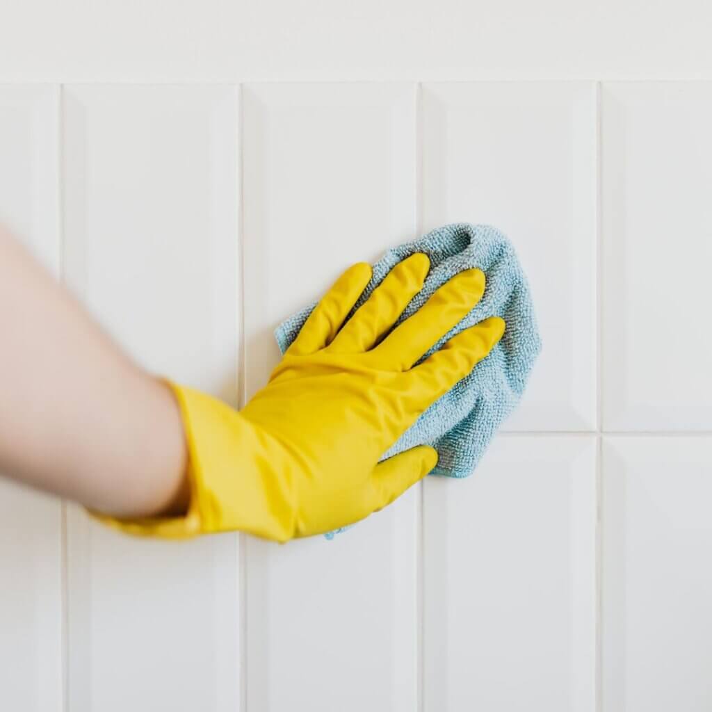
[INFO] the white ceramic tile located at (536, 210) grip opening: 10.1 cm
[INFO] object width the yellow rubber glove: 9.4 cm
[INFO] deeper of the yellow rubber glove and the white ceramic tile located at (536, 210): the white ceramic tile
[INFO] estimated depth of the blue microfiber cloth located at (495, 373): 65.8 cm
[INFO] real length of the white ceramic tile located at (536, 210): 21.3 cm
